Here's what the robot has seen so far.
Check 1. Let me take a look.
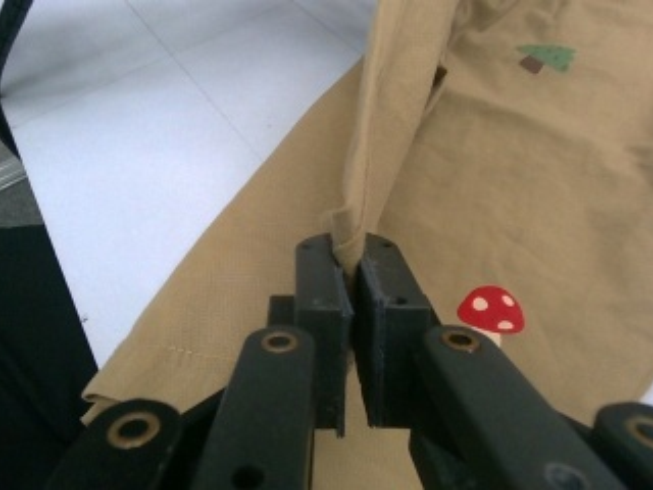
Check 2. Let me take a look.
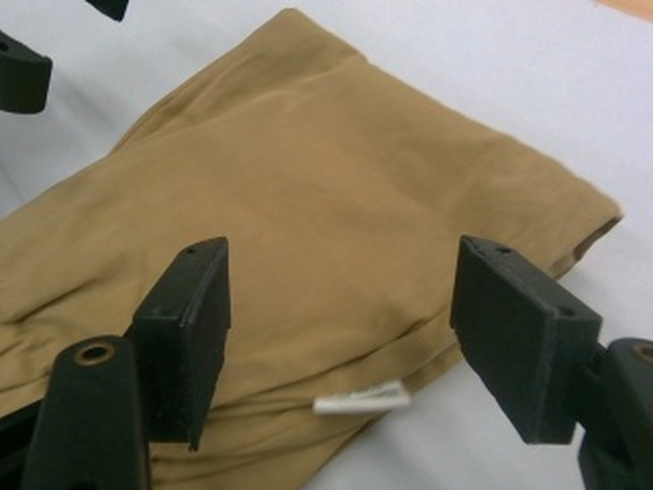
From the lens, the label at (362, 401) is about 14.4 cm away.
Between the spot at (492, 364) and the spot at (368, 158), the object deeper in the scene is the spot at (368, 158).
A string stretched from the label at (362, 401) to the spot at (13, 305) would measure 13.8 cm.
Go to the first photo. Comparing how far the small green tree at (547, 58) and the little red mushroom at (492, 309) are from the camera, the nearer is the little red mushroom.
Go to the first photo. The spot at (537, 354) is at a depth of 16.8 cm.
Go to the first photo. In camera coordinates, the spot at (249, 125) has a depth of 24.2 cm.
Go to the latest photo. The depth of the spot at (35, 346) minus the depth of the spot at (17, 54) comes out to 2.5 cm.
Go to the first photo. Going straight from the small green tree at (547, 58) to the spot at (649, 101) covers 5.4 cm.
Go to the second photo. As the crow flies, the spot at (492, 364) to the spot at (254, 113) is 16.1 cm.
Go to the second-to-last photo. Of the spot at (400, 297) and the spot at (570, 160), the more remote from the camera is the spot at (570, 160).
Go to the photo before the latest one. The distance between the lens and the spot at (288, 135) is 23.3 cm.
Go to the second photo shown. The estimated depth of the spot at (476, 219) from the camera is 17.1 cm.
